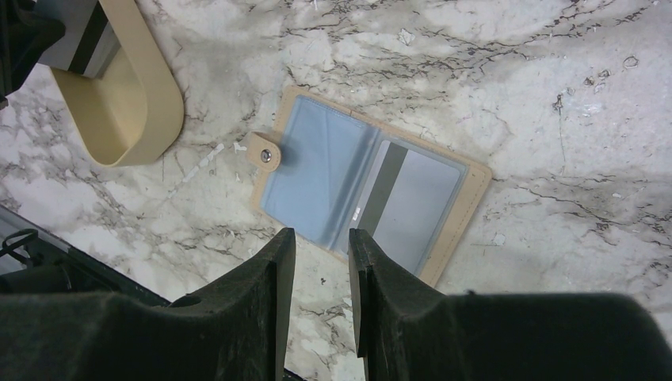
**Question:** Is the shortest distance from the card holder at column 360, row 176 to the gripper's pointing ray greater than 1 in? Write 1 for yes and 0 for no.
**Answer:** 1

**Question:** In image coordinates, is the beige oval dish at column 124, row 105 located right or left of the card holder at column 360, row 176?
**Answer:** left

**Question:** To get the card holder at column 360, row 176 over to the beige oval dish at column 124, row 105, would it have to move closer to the camera or farther from the camera?
**Answer:** farther

